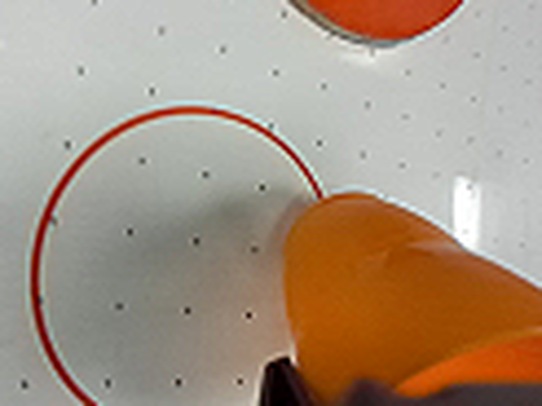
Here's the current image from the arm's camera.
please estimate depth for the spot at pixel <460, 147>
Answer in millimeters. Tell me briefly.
The depth of the spot at pixel <460, 147> is 221mm.
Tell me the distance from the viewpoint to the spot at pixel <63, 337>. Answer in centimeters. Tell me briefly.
In camera coordinates, the spot at pixel <63, 337> has a depth of 12.5cm.
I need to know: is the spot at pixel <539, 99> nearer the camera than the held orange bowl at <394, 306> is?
No.
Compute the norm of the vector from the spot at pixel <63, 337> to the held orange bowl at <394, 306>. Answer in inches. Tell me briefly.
Between the spot at pixel <63, 337> and the held orange bowl at <394, 306>, the distance is 4.1in.
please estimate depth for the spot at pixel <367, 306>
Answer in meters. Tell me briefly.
From the lens, the spot at pixel <367, 306> is about 0.093m away.
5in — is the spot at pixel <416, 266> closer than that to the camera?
Yes.
